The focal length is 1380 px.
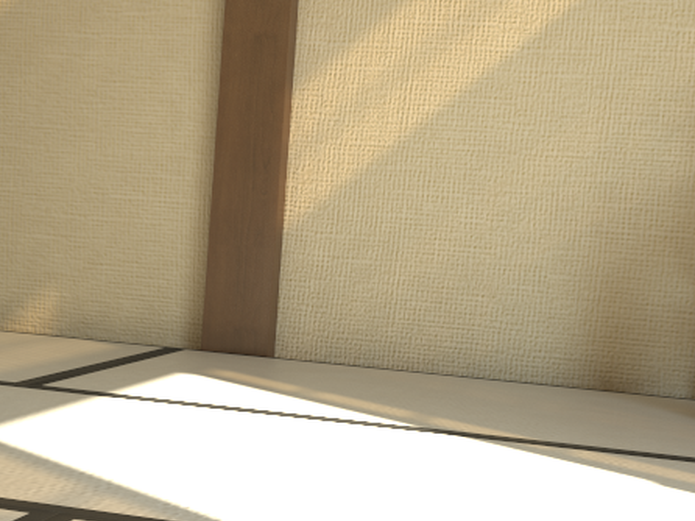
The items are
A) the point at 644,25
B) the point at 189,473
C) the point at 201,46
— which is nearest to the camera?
the point at 189,473

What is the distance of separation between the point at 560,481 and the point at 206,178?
6.13ft

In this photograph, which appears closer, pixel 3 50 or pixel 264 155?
pixel 264 155

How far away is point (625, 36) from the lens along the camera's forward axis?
360 centimetres

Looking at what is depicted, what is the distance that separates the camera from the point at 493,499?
6.68 feet

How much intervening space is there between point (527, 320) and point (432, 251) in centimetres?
31

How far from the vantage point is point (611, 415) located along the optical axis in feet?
10.1

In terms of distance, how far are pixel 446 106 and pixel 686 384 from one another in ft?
3.08

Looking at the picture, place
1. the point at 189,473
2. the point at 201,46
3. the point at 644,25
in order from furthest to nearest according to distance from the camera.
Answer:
1. the point at 201,46
2. the point at 644,25
3. the point at 189,473

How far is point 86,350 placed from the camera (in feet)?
11.7

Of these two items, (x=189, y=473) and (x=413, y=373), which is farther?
(x=413, y=373)

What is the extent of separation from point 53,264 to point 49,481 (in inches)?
83.1

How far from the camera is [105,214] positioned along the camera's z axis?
12.9 feet

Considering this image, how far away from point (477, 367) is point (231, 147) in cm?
88

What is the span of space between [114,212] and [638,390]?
151 cm

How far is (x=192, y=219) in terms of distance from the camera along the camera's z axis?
152 inches

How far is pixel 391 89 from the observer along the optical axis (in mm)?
3734

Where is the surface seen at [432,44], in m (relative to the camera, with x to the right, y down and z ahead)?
(0.23, -0.58, 3.71)

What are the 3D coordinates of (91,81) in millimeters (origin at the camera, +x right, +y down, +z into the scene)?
(-738, -513, 3921)

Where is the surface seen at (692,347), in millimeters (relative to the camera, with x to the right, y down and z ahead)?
(870, 215, 3587)

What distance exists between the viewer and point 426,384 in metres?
3.38

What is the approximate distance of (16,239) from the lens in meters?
3.98

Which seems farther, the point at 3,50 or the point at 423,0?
the point at 3,50
